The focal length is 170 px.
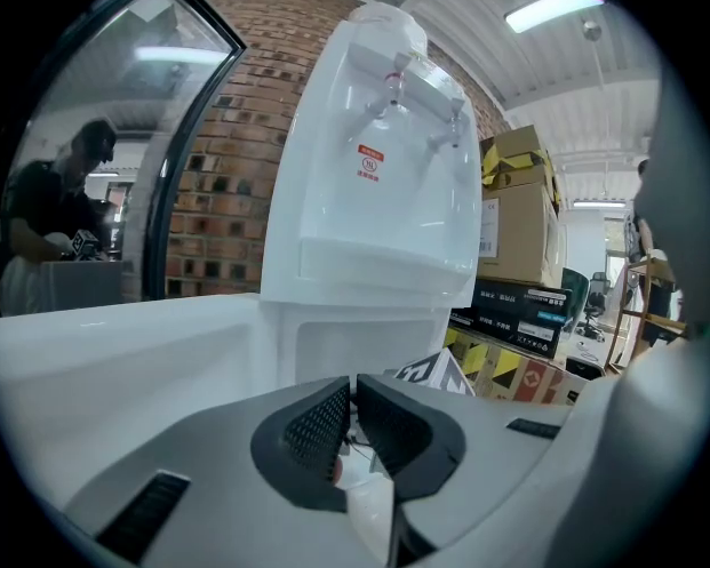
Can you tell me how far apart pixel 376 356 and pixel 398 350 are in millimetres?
39

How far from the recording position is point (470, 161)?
0.724 ft

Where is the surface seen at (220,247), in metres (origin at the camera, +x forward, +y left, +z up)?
(0.415, 0.386, 0.105)

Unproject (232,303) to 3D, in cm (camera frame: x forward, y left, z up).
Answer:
(12.5, 10.1, -1.6)

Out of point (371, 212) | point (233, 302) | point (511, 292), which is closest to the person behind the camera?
point (233, 302)

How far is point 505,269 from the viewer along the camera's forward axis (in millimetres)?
324

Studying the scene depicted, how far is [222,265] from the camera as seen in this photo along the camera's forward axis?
42.4cm

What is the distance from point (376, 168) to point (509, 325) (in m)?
0.492

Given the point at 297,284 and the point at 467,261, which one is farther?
the point at 467,261

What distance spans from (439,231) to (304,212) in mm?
191

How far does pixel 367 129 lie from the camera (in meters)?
0.174

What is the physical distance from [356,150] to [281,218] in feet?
0.416

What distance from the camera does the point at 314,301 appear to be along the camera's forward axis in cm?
15.0

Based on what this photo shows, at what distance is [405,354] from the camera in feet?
0.884

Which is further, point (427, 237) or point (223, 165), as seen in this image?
point (223, 165)

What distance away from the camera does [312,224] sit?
0.160m

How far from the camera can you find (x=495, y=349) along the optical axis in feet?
1.107

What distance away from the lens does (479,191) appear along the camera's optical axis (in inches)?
8.91

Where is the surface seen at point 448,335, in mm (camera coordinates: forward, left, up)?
(461, -276, -152)

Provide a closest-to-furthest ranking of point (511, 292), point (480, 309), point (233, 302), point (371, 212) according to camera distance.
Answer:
1. point (233, 302)
2. point (371, 212)
3. point (511, 292)
4. point (480, 309)

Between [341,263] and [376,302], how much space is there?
0.058m

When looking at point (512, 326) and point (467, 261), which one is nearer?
point (467, 261)

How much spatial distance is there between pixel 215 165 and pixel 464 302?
70.8cm
